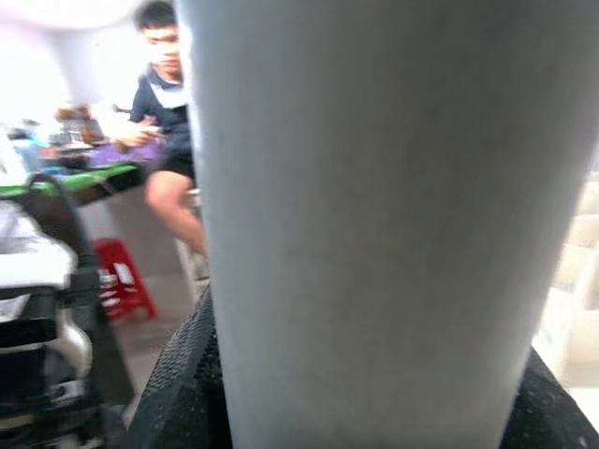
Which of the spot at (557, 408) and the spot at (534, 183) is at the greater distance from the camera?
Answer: The spot at (557, 408)
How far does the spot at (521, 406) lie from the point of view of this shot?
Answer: 2.4 in
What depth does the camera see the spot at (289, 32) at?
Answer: 1.5 in
